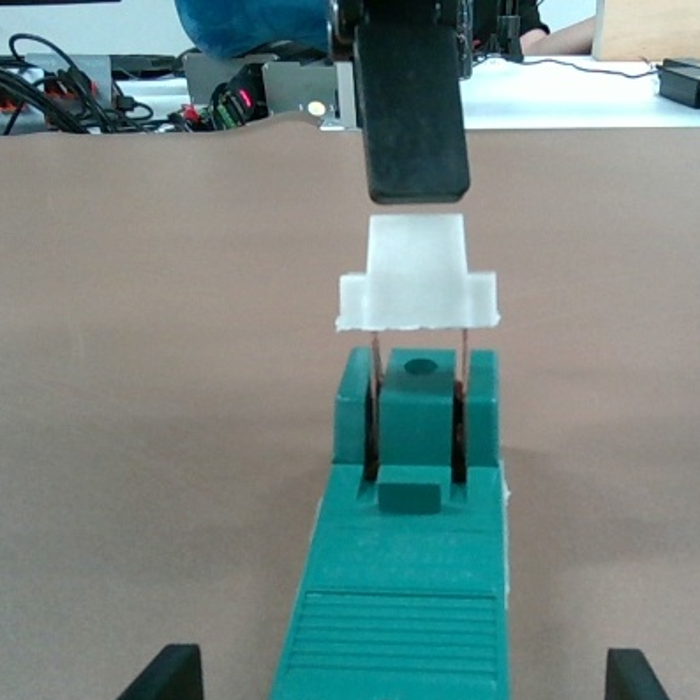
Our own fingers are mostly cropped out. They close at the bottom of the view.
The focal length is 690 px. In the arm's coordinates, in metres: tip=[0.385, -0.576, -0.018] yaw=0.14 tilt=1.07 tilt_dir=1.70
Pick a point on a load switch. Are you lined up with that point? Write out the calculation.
Load switch: at (408, 582)
Where the gripper would land, going straight down: (403, 689)
Offset right in the image: about 0.003 m
Offset up in the image: about 0.000 m
Image right, in the arm's axes = (cos(yaw), sin(yaw)) = (cos(0.14), sin(0.14)) = (0.990, 0.140)
Image up, in the arm's axes = (-sin(yaw), cos(yaw)) = (-0.140, 0.990)
Move = offset right * image right + offset up * image up = 0.003 * (0.990, 0.140) + 0.000 * (-0.140, 0.990) = (0.003, 0.000) m
Goal = tip + move = (0.385, -0.576) + (0.003, 0.000) = (0.388, -0.576) m
Distance to move = sqrt(0.003^2 + 0.000^2) = 0.003 m
Lined up (within 0.02 m)? 0.003 < 0.02, so yes
